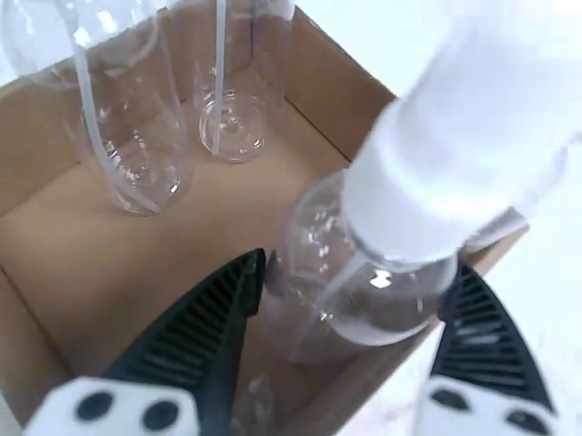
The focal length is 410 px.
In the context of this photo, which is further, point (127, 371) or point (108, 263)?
point (108, 263)

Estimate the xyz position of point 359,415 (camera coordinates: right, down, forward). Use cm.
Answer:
(3.0, 8.3, 16.9)

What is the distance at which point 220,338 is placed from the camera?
0.318 feet

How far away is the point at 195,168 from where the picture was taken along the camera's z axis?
0.209 meters

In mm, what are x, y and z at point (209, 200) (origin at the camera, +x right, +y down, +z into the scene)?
(-38, -6, 203)

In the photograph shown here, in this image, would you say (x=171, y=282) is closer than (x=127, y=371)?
No

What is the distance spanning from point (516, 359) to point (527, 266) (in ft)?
0.434

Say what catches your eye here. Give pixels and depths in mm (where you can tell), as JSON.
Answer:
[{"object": "clear bottle", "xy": [355, 319]}, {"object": "cardboard box", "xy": [137, 264], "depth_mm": 186}]

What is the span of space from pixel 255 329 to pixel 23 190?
0.411ft

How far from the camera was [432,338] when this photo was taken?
0.183 meters

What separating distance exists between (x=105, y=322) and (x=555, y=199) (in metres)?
0.230

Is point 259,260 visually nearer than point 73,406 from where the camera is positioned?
No

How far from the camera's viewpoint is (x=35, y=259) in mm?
184

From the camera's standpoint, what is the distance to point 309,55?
0.201m

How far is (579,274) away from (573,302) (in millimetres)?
15

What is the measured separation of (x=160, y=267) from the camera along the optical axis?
0.611 ft

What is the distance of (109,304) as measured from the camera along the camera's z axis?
0.177 metres

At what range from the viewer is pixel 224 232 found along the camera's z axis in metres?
0.196
